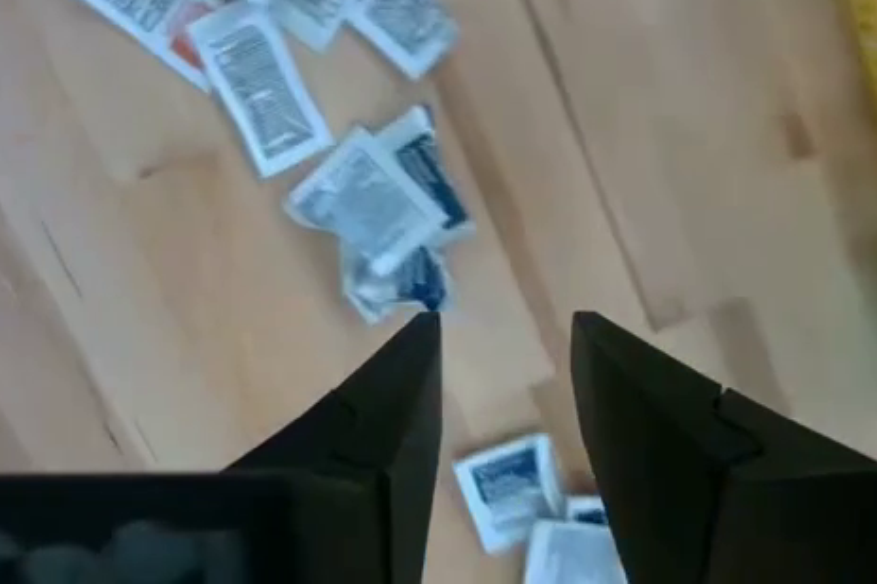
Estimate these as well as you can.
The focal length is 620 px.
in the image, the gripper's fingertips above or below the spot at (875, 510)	above
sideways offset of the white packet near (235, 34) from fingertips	9.7 cm left
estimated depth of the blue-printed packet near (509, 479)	26.7 cm
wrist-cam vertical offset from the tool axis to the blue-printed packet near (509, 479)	13.4 cm down
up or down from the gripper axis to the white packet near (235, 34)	up
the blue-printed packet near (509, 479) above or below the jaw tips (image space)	below
